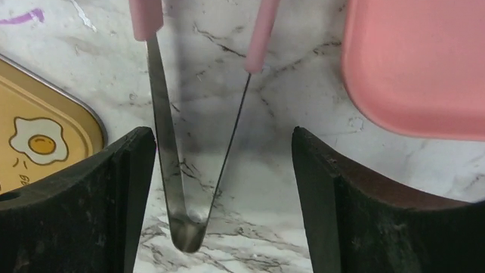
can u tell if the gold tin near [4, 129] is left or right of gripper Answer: left
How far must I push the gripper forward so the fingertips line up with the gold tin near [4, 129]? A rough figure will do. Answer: about 0.01 m
